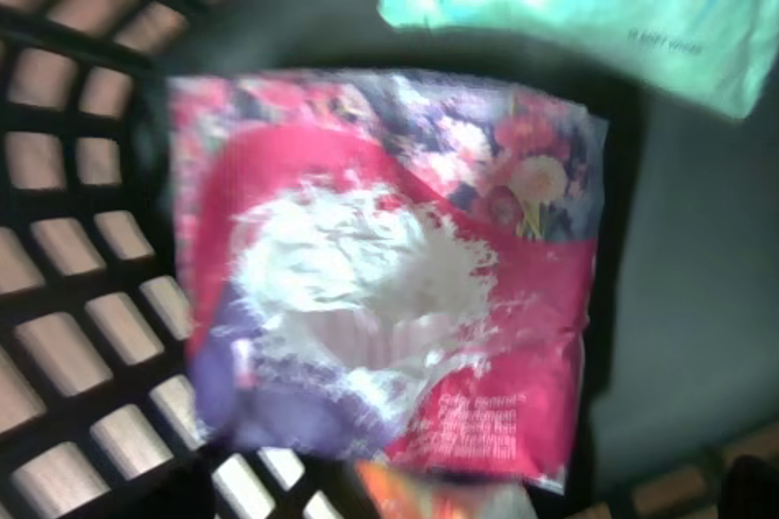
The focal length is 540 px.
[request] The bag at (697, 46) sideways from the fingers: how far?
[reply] 0.068m right
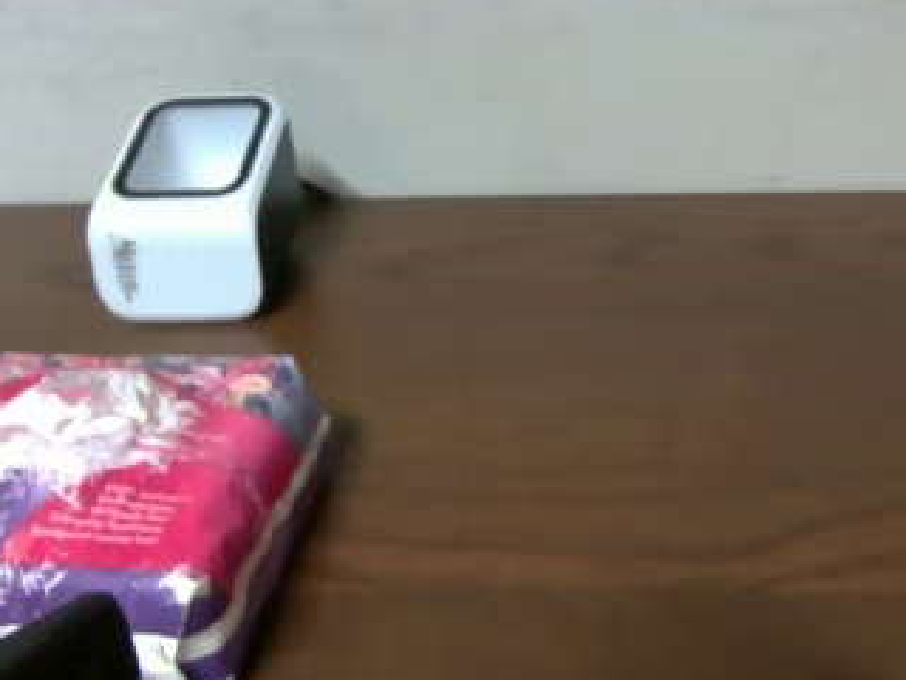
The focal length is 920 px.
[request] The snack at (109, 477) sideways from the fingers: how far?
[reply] 0.145m left
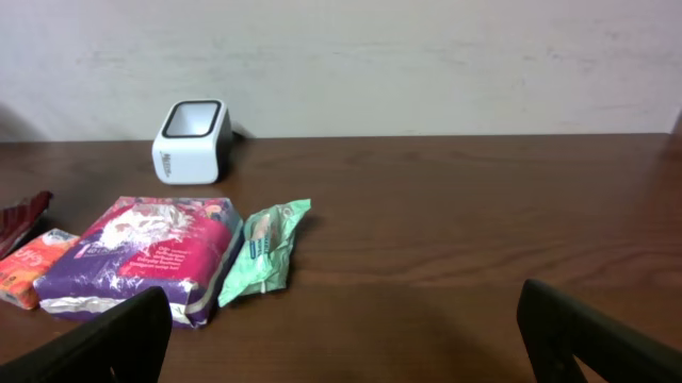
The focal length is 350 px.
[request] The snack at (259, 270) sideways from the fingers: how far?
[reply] 0.065m left
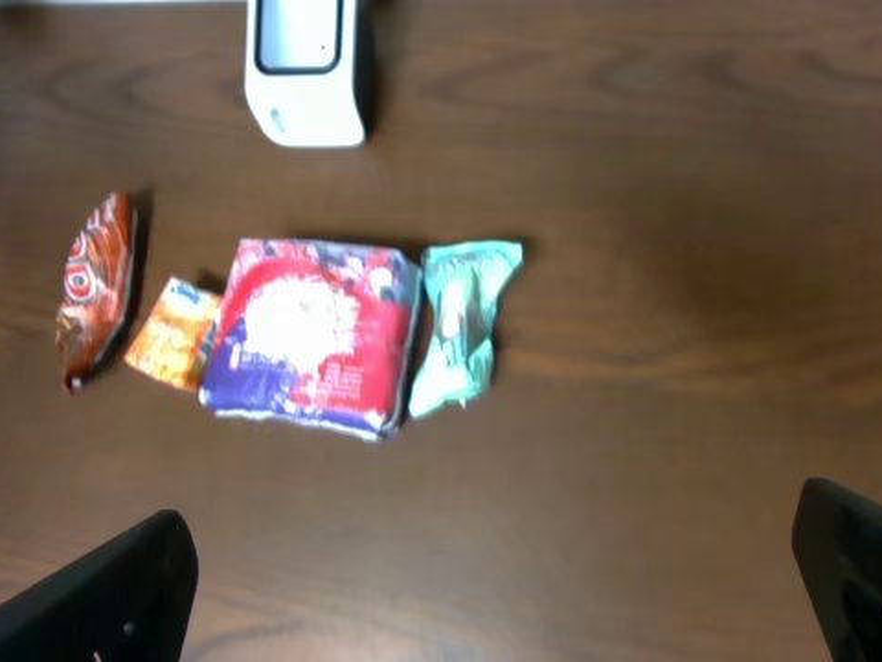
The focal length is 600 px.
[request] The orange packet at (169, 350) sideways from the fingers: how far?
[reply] 0.224m left
